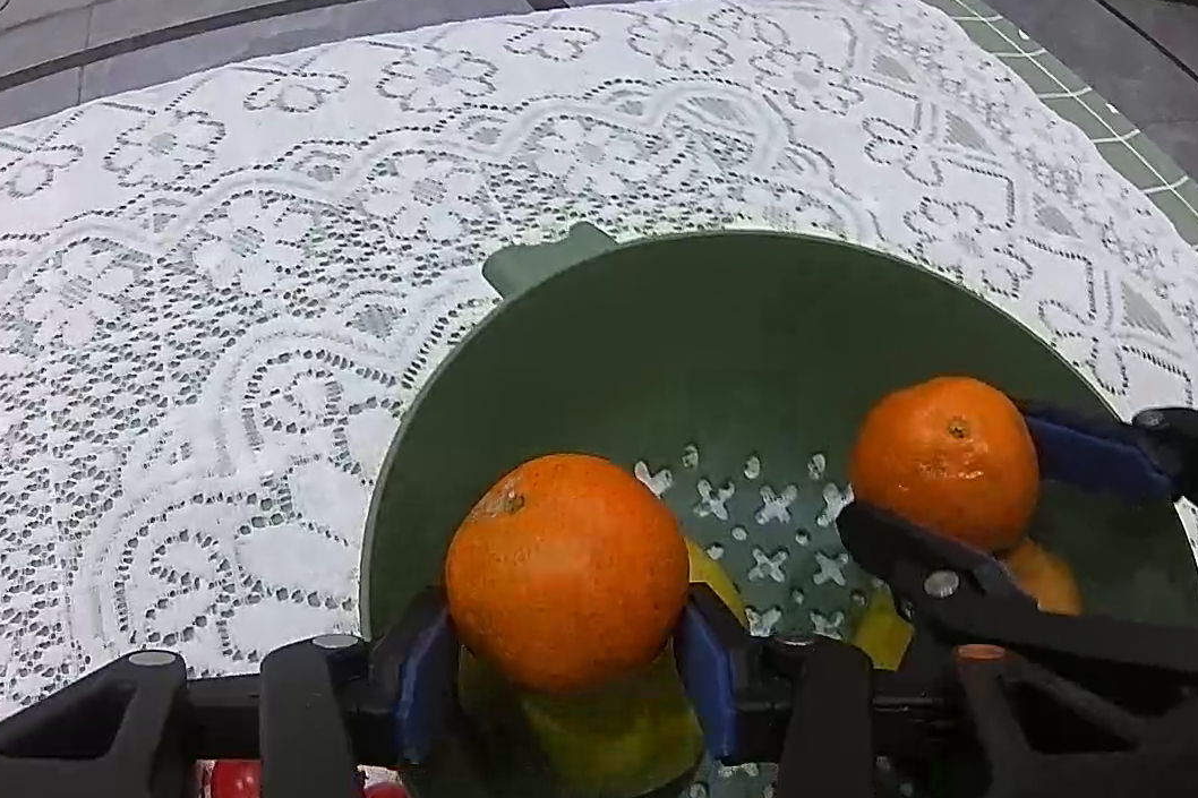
Q1. If you packed items into a bag while scanning the picture left to right, would the small red cherry tomato at (x=231, y=779) go in after the rounder orange-yellow fruit at (x=565, y=569)?
A1. no

Q2. Consider two statements: the small red cherry tomato at (x=231, y=779) is to the right of the rounder orange-yellow fruit at (x=565, y=569), and the small red cherry tomato at (x=231, y=779) is to the left of the rounder orange-yellow fruit at (x=565, y=569). Which statement holds, the first claim or the second claim?
A2. the second claim

